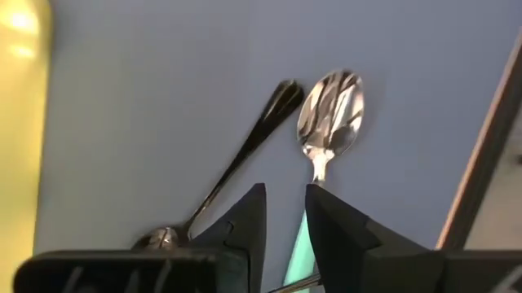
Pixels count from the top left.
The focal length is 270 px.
[request] is the teal-handled spoon near 329,122 on the gripper's right side
(Y/N)
[reply] Y
[request] In the wrist cam, what up/down offset separates the end effector's pointing axis from the teal-handled spoon near 329,122?
[reply] 0.014 m up
